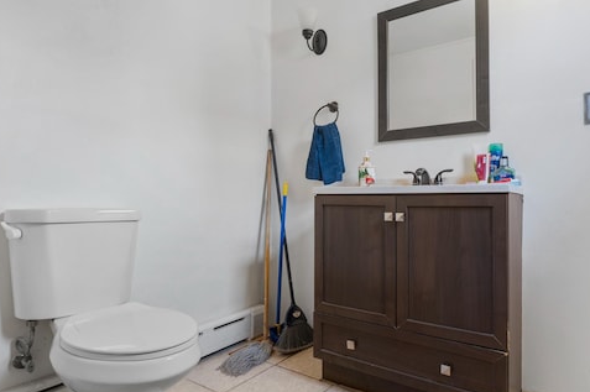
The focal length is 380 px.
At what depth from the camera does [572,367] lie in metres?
1.52

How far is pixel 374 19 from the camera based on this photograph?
2.05 m

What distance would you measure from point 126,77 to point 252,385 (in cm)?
151

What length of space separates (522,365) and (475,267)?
25.5 inches

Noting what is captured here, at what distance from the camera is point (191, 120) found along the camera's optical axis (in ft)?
6.56

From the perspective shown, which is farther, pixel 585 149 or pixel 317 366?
pixel 317 366

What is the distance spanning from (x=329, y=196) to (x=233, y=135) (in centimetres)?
81

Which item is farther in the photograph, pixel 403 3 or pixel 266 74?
pixel 266 74

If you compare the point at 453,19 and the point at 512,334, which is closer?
the point at 512,334

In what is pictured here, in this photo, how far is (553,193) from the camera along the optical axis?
1564mm

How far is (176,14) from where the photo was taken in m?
1.93

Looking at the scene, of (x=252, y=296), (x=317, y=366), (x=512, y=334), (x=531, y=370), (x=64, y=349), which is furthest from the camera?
(x=252, y=296)

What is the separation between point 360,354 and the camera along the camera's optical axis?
161 centimetres

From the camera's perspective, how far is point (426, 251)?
1.44 m

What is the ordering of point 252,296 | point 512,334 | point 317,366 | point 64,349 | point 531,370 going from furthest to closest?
point 252,296 > point 317,366 > point 531,370 > point 512,334 > point 64,349

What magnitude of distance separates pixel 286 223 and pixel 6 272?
1.40 m

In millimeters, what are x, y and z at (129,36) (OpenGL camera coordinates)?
(-748, 719, -1732)

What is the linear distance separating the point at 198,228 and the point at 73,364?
1.05 metres

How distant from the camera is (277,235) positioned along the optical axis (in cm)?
240

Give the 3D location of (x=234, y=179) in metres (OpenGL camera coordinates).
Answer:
(-0.36, 0.09, -2.24)

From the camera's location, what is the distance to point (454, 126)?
5.85ft

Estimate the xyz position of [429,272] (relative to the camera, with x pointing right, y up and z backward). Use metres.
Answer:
(0.52, -0.29, -1.43)

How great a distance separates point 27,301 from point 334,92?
5.72 feet
